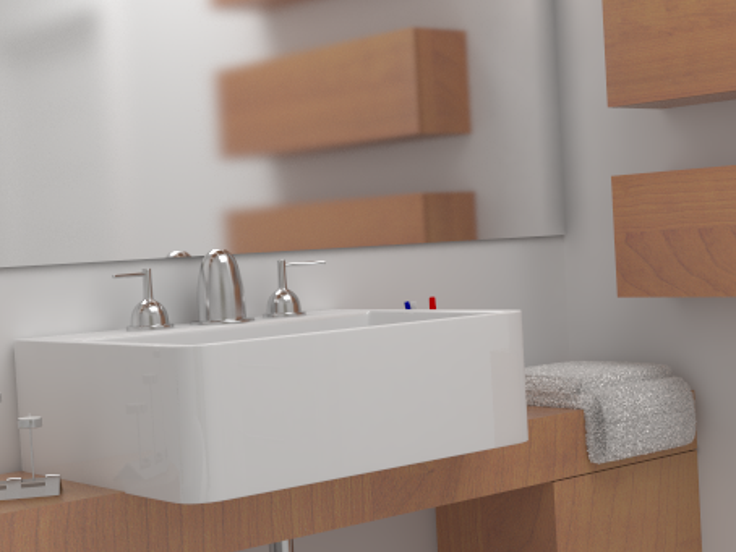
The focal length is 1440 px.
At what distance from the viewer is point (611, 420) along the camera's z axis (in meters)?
2.70

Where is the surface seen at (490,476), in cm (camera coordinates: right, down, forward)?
(22, 36, 257)

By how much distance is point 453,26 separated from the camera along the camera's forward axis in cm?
299

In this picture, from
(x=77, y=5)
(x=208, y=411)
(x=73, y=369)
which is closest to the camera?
(x=208, y=411)

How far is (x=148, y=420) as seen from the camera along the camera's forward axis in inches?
81.6

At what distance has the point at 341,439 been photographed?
214 centimetres

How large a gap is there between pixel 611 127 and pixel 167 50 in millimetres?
990

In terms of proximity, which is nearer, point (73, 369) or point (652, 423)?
point (73, 369)

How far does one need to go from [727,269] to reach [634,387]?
320 millimetres

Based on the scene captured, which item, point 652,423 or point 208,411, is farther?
point 652,423

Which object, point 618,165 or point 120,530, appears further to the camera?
point 618,165

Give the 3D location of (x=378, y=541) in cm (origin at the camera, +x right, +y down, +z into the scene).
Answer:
(2, 53, 287)

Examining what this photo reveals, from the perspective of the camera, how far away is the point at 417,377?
2.23 metres

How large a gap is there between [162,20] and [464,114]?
71 cm

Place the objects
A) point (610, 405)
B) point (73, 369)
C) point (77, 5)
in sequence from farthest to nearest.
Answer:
1. point (610, 405)
2. point (77, 5)
3. point (73, 369)

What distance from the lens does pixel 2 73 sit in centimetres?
241

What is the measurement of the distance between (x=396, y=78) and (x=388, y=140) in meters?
0.13

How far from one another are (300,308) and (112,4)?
623mm

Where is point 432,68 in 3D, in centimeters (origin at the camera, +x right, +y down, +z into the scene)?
(13, -43, 296)

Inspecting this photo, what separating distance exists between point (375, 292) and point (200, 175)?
1.48 feet

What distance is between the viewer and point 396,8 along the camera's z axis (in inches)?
114

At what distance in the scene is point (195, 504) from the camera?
221 centimetres

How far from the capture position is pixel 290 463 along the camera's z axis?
2087mm
